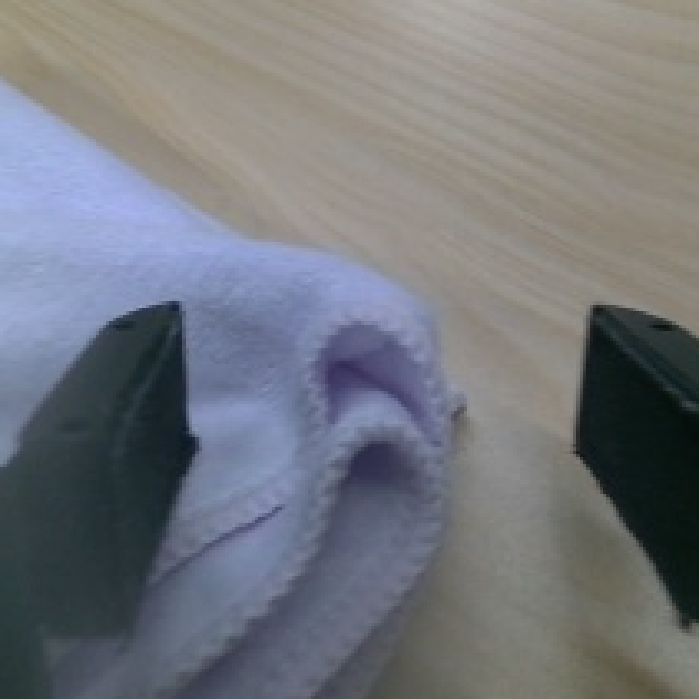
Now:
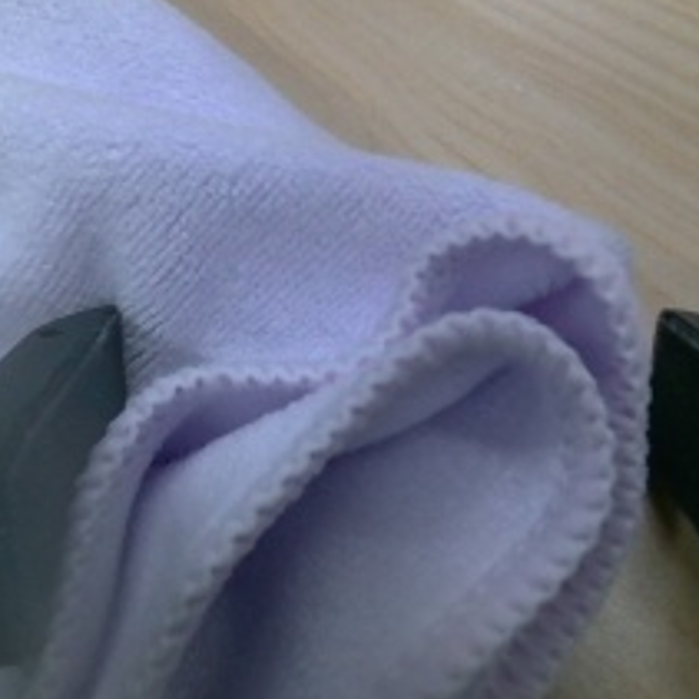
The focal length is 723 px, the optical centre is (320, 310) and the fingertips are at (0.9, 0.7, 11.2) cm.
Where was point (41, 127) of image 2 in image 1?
out of view
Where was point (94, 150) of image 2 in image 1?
[18, 253]
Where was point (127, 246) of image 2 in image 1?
[48, 329]
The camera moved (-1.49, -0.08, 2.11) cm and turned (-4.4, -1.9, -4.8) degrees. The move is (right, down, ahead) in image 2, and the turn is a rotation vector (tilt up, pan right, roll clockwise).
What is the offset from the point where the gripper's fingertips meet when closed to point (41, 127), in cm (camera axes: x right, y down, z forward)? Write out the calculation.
Same point in image 1: out of view, so can't triangulate
Estimated depth ≈ 10.6 cm
Right of the camera = (x - centre x) · depth / focal length = (41 - 320) · 10.6 / 723 = -4.1 cm
Down from the camera = (y - centre y) · depth / focal length = (127 - 310) · 10.6 / 723 = -2.7 cm
From the fingertips = (right, down, depth) - fingertips = (-4.1, -2.7, 10.6) - (0.9, 0.7, 11.2) = (-5.0, -3.4, -0.6) cm
Would the fingertips close on that exact spot? no
